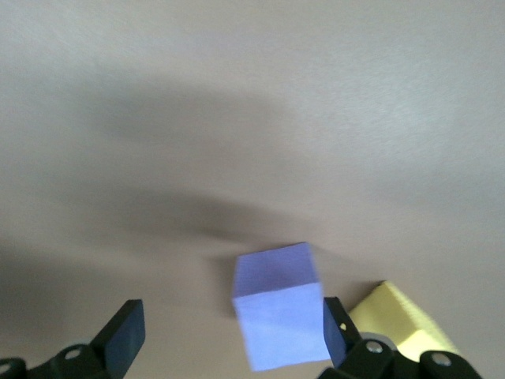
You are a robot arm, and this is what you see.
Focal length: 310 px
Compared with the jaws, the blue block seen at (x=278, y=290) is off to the right.
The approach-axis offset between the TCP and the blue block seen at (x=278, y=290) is 3.6 cm.
